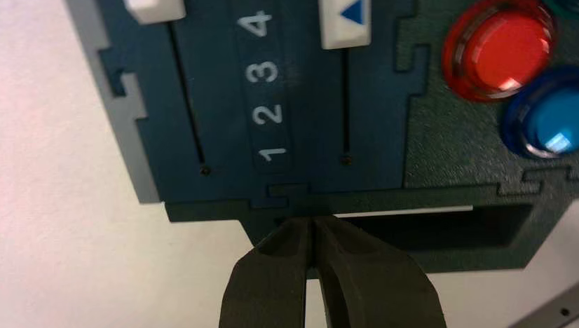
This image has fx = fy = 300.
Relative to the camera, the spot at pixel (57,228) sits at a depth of 243 mm.
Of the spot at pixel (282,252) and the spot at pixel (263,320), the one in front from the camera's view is the spot at pixel (263,320).
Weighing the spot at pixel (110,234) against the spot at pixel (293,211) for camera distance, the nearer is the spot at pixel (293,211).
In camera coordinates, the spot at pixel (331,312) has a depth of 105 mm.
